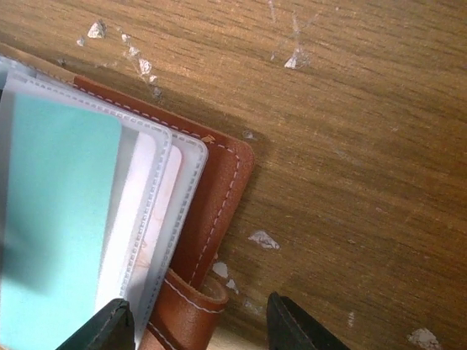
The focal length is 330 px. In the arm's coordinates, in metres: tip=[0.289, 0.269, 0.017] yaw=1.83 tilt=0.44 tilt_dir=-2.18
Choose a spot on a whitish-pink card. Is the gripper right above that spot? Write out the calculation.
Whitish-pink card: pixel (151, 219)
Going straight down, the gripper lands at: (200, 316)
Error right in the image ≈ -0.011 m
Error up in the image ≈ 0.030 m
Image right, in the arm's axes = (cos(yaw), sin(yaw)) = (cos(1.83), sin(1.83)) = (-0.256, 0.967)
Image up, in the arm's axes = (-sin(yaw), cos(yaw)) = (-0.967, -0.256)
Move = error right × image right + error up × image up = -0.011 × (-0.256, 0.967) + 0.030 × (-0.967, -0.256) = (-0.026, -0.018) m
Goal = tip + move = (0.289, 0.269) + (-0.026, -0.018) = (0.263, 0.251) m
Distance to move = √((-0.026)² + (-0.018)²) = 0.032 m
Lined up (within 0.02 m)? 0.032 ≥ 0.02, so no
